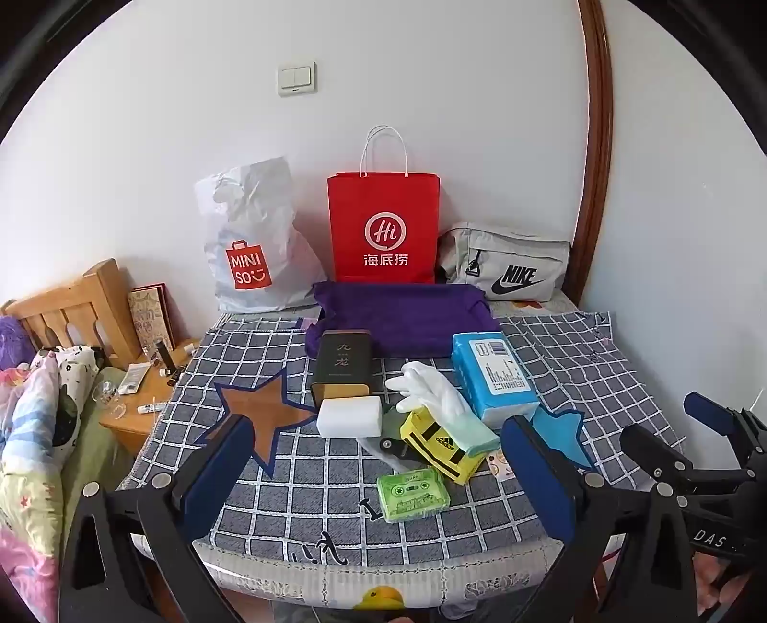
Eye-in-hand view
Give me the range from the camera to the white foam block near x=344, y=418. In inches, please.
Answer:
roughly 14.2 inches
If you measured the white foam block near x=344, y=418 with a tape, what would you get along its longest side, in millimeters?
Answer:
roughly 85 millimeters
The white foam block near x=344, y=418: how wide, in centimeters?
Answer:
roughly 5.3 centimeters
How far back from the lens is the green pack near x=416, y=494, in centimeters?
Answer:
roughly 28.9 centimeters
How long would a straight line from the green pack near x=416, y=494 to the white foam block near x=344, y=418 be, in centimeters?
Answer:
roughly 13.2 centimeters
